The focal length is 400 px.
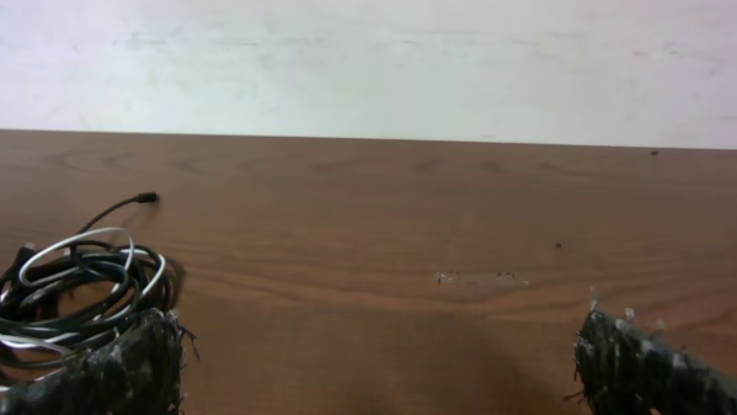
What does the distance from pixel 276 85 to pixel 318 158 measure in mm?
126

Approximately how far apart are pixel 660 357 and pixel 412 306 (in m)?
0.263

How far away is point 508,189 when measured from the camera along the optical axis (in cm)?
47.9

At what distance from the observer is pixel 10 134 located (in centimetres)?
64.5

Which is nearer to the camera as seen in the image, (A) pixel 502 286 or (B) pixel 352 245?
(A) pixel 502 286

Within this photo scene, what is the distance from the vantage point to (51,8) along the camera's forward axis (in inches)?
21.89

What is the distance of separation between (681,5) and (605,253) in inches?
13.14

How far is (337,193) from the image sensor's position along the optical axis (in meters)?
0.474

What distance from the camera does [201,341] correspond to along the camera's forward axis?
0.970 ft

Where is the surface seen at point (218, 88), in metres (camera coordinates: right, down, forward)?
(-0.221, -0.176, 0.586)

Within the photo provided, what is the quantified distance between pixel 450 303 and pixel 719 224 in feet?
1.037

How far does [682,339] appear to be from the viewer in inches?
11.45

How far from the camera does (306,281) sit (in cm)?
35.0

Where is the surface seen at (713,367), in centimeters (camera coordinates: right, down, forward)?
(23.8, 11.0, 27.2)

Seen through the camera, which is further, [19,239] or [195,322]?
[19,239]

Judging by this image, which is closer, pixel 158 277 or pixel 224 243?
pixel 158 277

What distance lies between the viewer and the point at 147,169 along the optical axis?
53.7 centimetres

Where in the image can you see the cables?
(71, 288)
